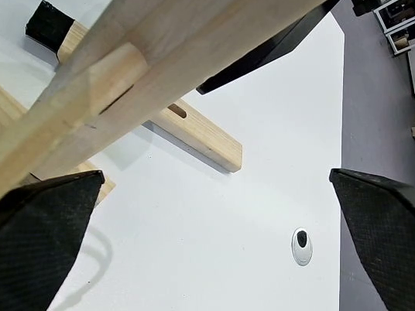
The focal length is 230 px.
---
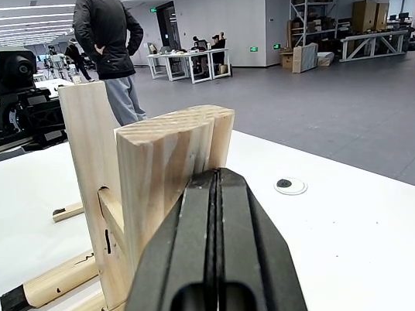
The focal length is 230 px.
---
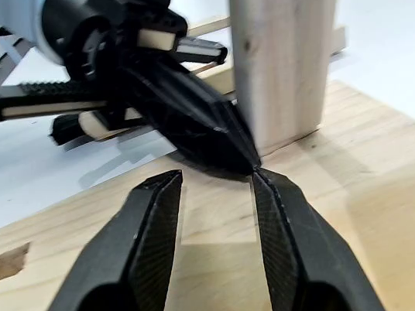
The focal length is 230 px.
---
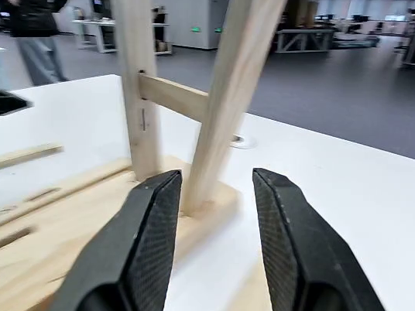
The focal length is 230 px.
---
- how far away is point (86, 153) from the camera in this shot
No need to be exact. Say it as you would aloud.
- Four hundred two millimetres.
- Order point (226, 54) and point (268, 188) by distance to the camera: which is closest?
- Point (268, 188).
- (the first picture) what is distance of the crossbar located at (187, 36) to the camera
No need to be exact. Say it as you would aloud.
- Seventy-two millimetres.
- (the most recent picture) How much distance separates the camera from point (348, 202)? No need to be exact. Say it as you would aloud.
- Two hundred ninety-five millimetres.
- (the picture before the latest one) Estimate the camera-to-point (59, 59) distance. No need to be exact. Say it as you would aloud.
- One hundred thirty-two millimetres.
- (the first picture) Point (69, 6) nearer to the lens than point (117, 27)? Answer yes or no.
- No.
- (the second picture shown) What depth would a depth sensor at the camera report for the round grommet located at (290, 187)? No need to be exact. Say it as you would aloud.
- Four hundred twenty-eight millimetres.
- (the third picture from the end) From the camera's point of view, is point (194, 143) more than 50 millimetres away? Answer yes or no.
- Yes.
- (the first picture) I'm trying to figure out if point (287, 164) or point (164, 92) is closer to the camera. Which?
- Point (164, 92).
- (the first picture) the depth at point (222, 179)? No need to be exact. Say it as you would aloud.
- Three hundred five millimetres.
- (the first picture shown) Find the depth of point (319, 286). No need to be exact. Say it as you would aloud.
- Three hundred eighty-eight millimetres.
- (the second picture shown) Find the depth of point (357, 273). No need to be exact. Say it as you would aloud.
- Two hundred sixty-four millimetres.
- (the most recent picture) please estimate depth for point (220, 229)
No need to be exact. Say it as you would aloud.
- Two hundred fifty-eight millimetres.
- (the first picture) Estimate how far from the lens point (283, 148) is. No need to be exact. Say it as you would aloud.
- Four hundred fifteen millimetres.
